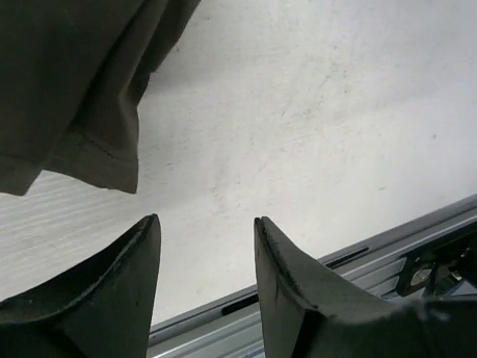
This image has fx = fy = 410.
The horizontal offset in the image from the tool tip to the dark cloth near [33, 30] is 6.4 centimetres left.
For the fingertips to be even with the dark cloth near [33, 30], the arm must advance 5.2 centimetres.
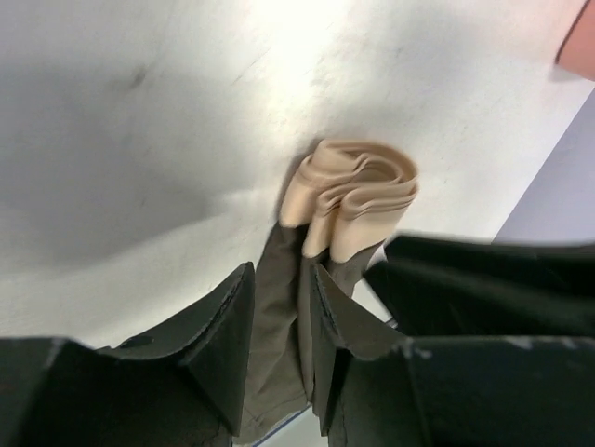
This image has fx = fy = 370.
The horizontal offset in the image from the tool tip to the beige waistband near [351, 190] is 3.2 centimetres right.
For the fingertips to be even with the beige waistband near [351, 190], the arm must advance 5.0 centimetres.
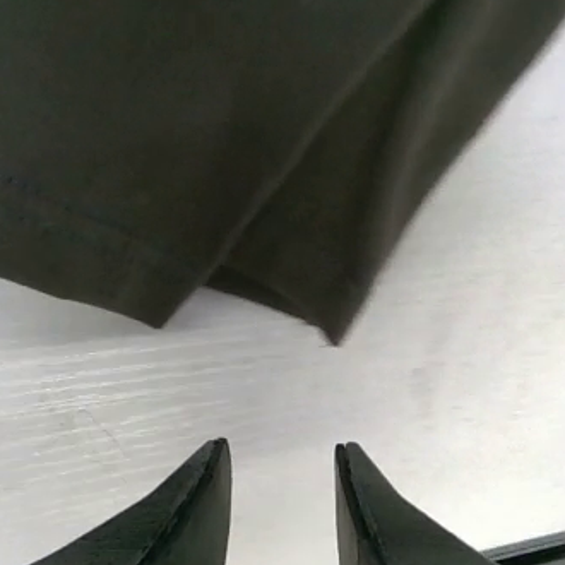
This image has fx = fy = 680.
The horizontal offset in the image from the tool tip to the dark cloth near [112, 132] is 3.2 centimetres left.
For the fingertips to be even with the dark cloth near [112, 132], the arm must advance 3.2 centimetres.
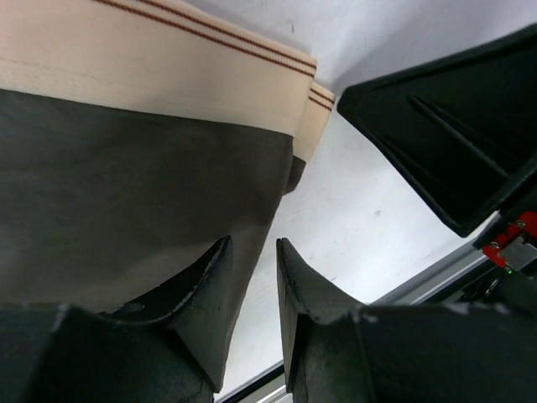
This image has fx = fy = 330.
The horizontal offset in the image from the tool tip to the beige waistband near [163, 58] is 3.3 centimetres left.
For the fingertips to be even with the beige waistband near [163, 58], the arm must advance 3.4 centimetres.
